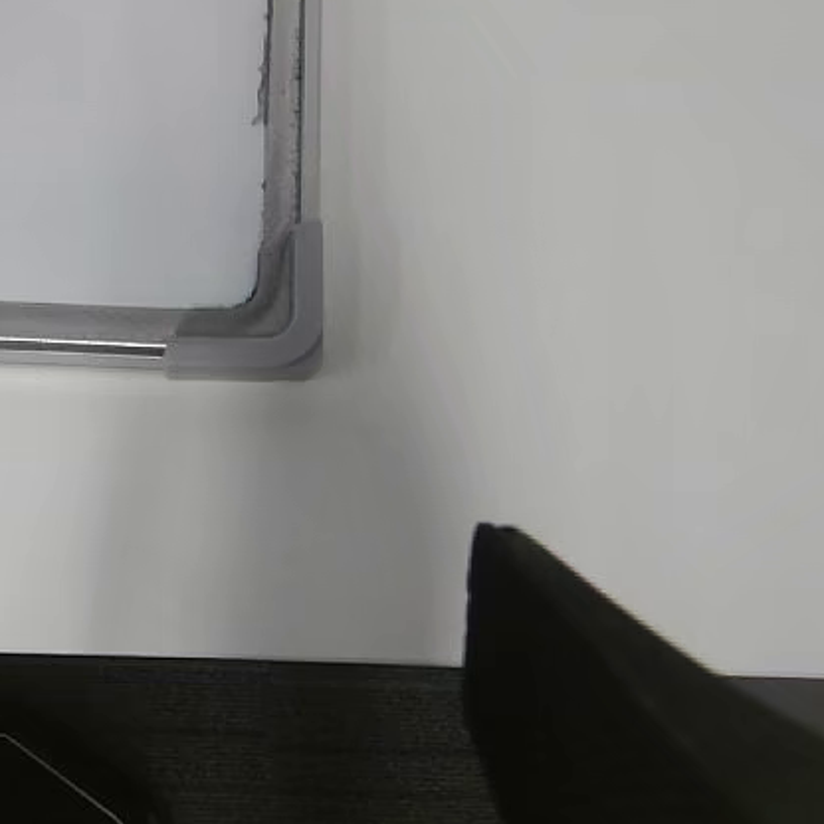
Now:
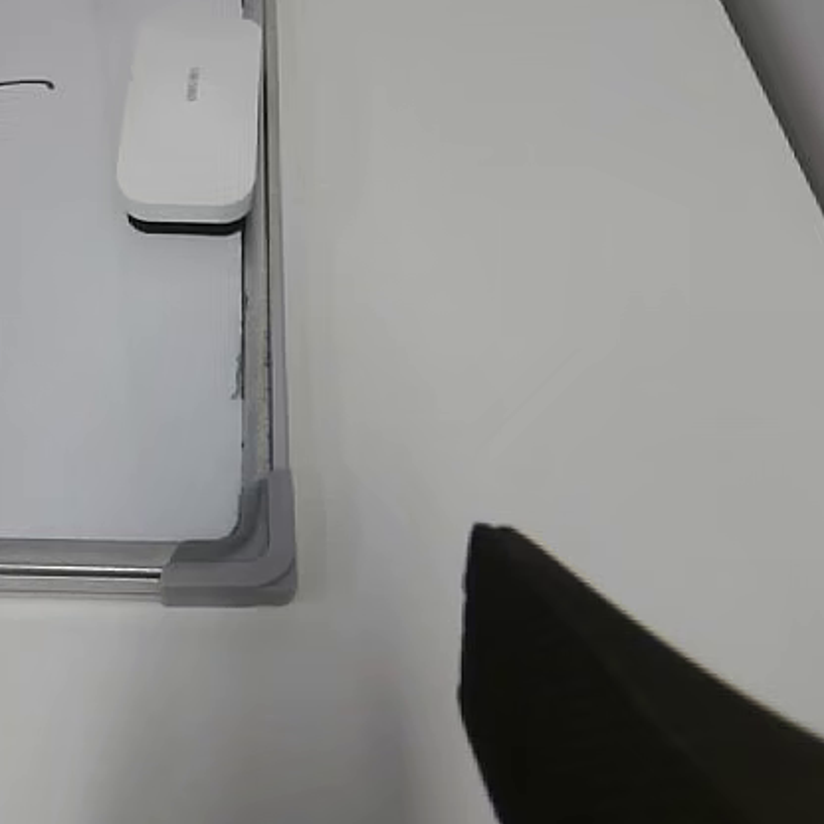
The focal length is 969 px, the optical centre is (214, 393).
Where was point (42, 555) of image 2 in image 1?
[28, 323]
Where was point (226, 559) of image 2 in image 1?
[242, 333]
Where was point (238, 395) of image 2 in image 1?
[260, 119]
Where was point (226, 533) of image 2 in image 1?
[242, 299]
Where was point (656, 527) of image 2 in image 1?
[749, 292]
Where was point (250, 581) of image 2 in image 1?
[269, 359]
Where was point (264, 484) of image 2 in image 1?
[289, 240]
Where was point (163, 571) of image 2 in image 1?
[167, 346]
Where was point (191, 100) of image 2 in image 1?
out of view
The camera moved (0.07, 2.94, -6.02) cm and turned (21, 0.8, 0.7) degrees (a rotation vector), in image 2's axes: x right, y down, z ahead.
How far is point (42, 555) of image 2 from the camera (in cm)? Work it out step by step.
In image 1: (28, 323)
Lens distortion: small
With the camera's turn undone = (28, 323) rotated by (-21, -0.8, -0.7) degrees = (7, 690)
Disparity in y = 690 - 555 = 135 px
Pixels from centre = 690 - 393 = 297 px
Depth = (focal length * move down - pixels from centre * move ahead) / disparity = (969 * 2.94 - 297 * (-6.02)) / 135 = (2848.86 - (-1787.94)) / 135 = 4636.8 / 135 = 34.3 cm
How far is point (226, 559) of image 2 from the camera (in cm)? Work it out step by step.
In image 1: (242, 333)
Lens distortion: small
With the camera's turn undone = (242, 333) rotated by (-21, -0.8, -0.7) degrees = (231, 697)
Disparity in y = 697 - 559 = 138 px
Pixels from centre = 697 - 393 = 304 px
Depth = (focal length * move down - pixels from centre * move ahead) / disparity = (969 * 2.94 - 304 * (-6.02)) / 138 = (2848.86 - (-1830.08)) / 138 = 4678.94 / 138 = 33.9 cm
